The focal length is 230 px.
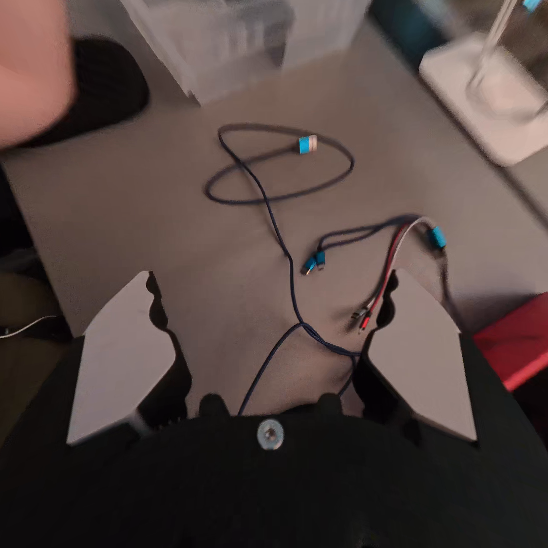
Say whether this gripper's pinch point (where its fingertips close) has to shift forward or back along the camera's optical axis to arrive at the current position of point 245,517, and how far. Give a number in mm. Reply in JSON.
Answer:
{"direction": "back", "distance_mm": 106}

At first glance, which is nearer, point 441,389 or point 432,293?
point 441,389

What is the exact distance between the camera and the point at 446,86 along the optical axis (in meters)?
0.37

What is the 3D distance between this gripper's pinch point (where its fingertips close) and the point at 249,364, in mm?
142

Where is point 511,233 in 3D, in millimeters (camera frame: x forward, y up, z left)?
(316, 56, -327)

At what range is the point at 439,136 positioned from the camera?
13.58 inches

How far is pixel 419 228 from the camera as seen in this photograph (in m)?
0.30

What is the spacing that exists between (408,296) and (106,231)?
0.980 ft

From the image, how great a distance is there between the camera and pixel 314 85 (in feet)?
1.12

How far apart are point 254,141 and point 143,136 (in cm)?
14.0

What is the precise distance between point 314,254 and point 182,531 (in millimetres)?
253

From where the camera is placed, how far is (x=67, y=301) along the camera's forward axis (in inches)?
9.30

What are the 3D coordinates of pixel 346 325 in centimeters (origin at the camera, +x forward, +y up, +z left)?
(26.2, -5.9, -8.3)

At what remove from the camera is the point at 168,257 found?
10.18 inches

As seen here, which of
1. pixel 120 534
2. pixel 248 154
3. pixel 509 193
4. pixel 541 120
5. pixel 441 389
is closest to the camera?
pixel 120 534

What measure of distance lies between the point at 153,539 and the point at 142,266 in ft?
0.83

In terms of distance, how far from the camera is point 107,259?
0.823ft

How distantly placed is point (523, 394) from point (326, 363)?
0.19 m

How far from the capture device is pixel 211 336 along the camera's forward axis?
0.800 ft

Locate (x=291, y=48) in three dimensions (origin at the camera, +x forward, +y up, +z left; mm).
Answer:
(311, 305, -23)

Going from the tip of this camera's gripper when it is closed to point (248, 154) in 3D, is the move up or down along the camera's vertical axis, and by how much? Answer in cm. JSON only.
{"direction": "up", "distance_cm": 15.0}

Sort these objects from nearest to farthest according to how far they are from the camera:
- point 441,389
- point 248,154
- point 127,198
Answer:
1. point 441,389
2. point 127,198
3. point 248,154

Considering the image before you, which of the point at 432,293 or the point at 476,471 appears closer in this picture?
the point at 476,471

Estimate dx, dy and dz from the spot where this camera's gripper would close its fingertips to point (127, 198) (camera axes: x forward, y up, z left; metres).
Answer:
(0.124, 0.082, 0.171)

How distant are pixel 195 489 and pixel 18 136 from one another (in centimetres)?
37.4

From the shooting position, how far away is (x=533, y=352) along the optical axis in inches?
7.03

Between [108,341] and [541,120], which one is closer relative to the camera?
[108,341]
